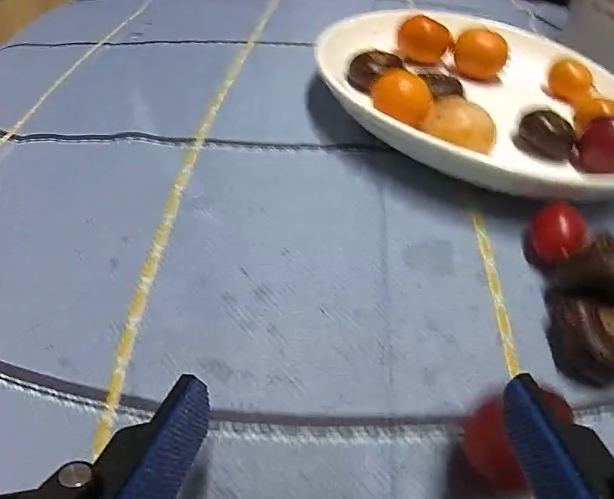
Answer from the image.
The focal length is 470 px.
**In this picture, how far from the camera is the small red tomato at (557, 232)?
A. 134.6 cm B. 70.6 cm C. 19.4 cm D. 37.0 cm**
C

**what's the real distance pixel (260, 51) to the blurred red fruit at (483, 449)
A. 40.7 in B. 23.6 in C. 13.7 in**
C

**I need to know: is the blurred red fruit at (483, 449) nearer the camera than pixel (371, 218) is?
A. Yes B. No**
A

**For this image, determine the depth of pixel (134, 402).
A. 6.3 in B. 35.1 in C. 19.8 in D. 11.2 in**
A

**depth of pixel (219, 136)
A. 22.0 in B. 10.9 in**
B

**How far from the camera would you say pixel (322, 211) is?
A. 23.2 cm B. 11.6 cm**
A

